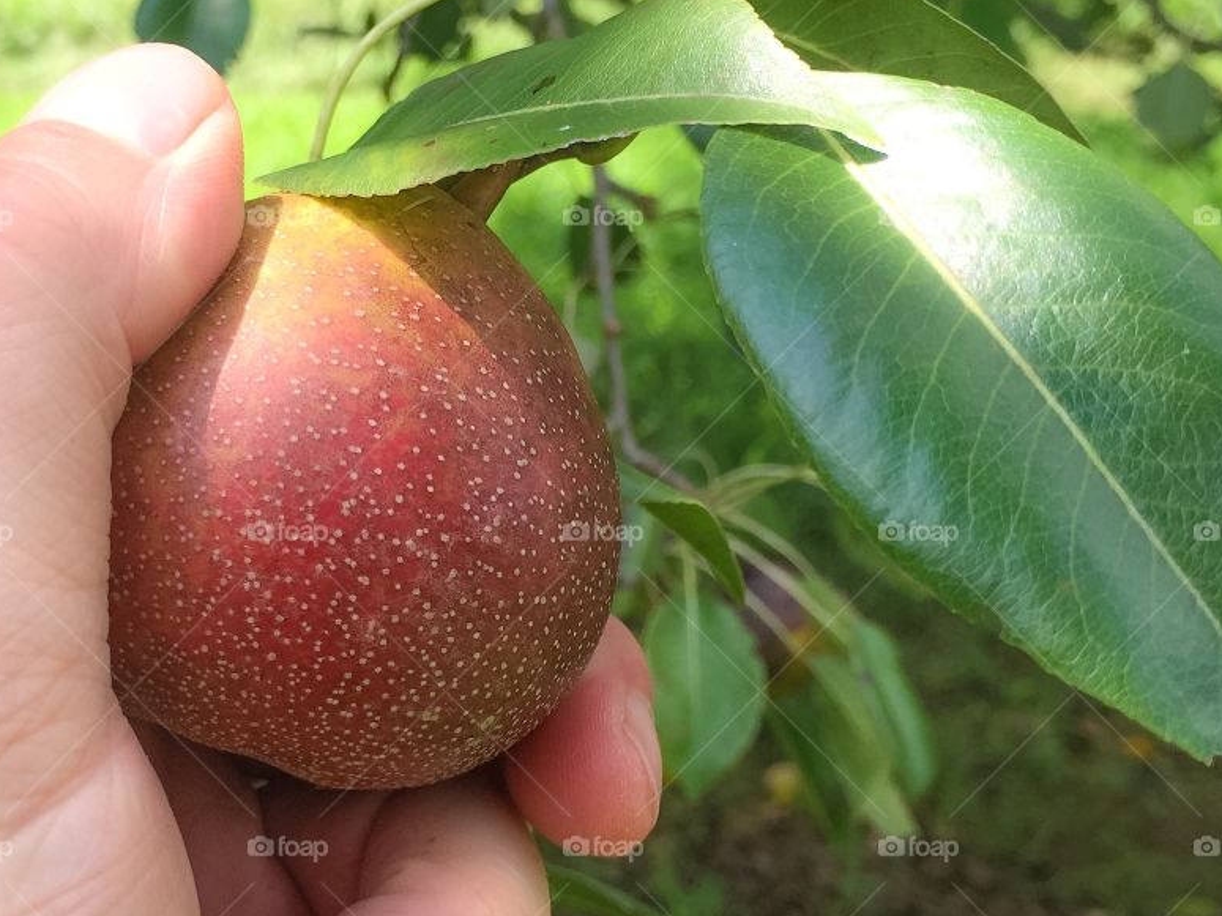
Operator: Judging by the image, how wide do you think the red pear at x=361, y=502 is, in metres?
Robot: 0.052
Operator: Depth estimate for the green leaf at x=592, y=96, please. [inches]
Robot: 9.4
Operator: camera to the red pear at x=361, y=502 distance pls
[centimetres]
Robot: 26.3
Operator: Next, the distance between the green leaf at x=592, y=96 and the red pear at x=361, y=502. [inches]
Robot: 2.0
